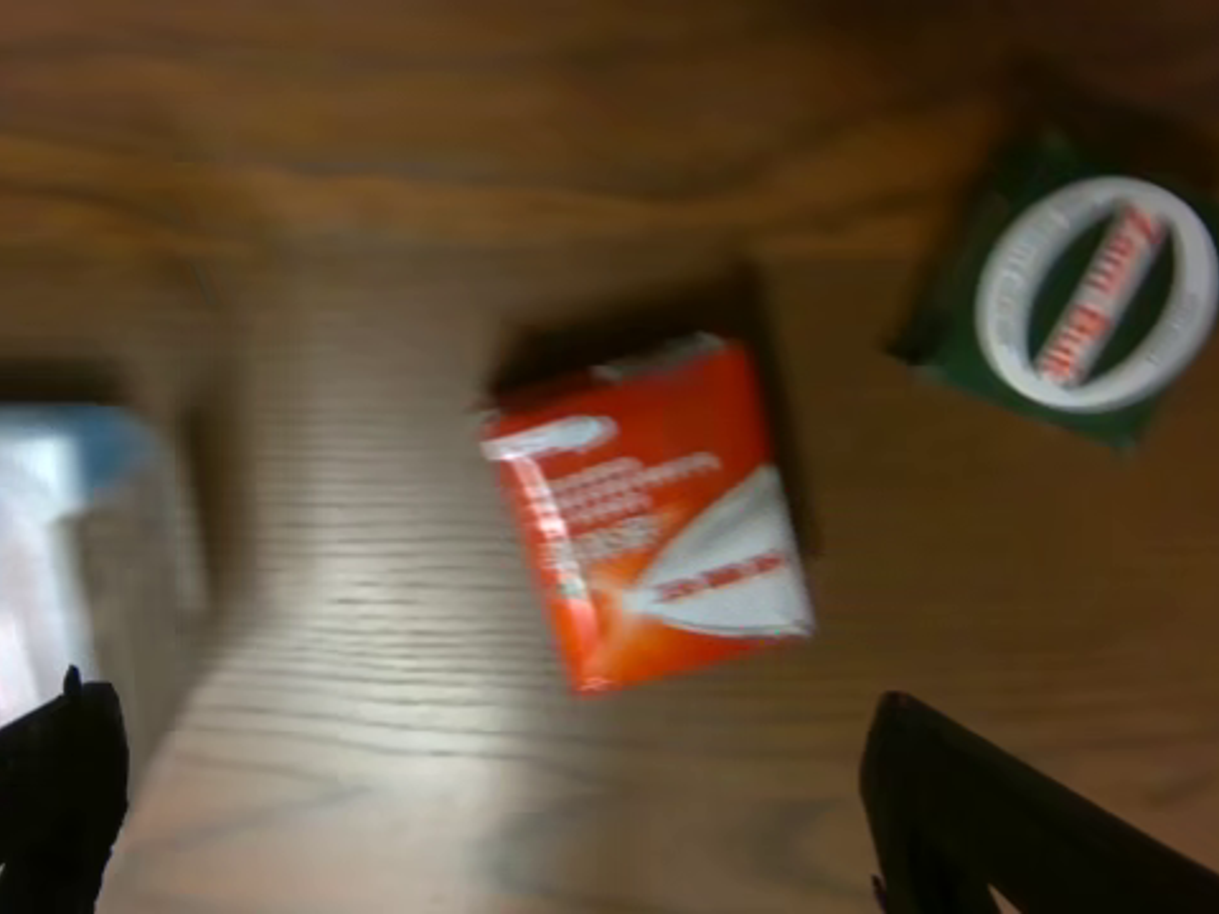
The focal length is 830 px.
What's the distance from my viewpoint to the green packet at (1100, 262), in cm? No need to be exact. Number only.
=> 20
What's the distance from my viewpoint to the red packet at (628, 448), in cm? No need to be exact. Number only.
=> 21
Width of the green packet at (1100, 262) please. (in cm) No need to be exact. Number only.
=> 6
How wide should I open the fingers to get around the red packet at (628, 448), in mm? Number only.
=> 68
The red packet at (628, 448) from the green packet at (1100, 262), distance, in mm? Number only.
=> 122
